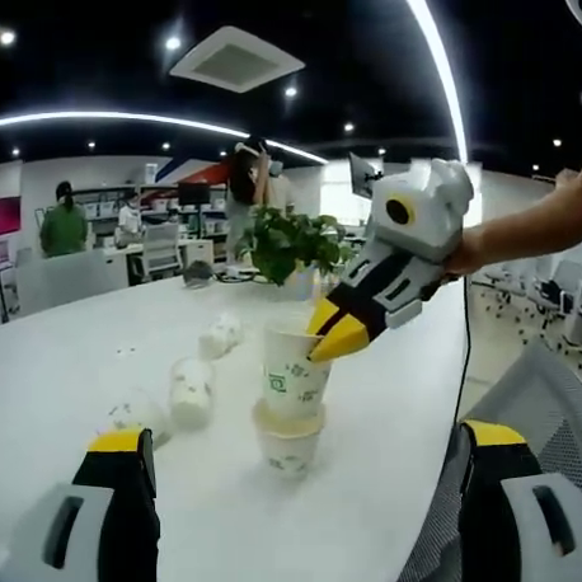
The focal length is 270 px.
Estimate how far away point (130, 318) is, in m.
0.67
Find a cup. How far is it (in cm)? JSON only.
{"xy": [294, 381], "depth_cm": 22.2}
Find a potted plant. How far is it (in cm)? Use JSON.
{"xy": [286, 244], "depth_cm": 79.0}
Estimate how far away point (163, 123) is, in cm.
357.9
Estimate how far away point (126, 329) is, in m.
0.60
